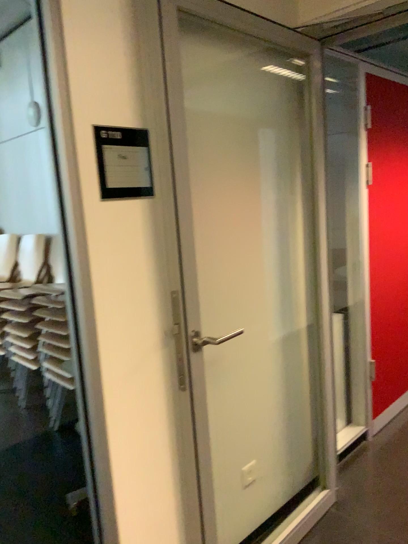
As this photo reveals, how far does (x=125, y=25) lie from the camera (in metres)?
1.33

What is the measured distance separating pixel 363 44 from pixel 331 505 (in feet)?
7.69

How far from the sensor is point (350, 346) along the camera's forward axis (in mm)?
2691

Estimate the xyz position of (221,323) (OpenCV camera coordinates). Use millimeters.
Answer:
(70, 221, 1761)

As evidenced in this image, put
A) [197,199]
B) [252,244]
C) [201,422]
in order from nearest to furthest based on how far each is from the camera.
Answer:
1. [201,422]
2. [197,199]
3. [252,244]

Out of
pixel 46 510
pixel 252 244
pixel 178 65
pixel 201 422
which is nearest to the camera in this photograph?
pixel 178 65

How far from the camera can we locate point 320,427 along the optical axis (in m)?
2.32

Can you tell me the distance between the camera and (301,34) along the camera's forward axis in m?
1.90

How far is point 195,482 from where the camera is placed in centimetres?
147

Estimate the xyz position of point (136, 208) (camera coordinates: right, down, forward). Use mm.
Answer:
(-212, -182, 1430)

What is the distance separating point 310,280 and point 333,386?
2.76ft

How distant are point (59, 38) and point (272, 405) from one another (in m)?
1.64

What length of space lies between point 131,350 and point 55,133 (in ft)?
2.27

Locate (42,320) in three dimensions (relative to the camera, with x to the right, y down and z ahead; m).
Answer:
(-1.00, 0.34, 2.83)

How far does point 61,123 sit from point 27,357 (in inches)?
84.8

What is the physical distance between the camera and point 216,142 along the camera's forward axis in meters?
1.69

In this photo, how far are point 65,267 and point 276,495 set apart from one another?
4.97 ft

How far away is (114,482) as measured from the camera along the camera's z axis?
1423 millimetres

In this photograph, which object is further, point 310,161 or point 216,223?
point 310,161

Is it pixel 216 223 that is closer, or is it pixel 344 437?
pixel 216 223

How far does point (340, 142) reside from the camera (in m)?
2.51

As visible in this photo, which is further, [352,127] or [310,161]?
[352,127]

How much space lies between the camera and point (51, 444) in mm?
2895
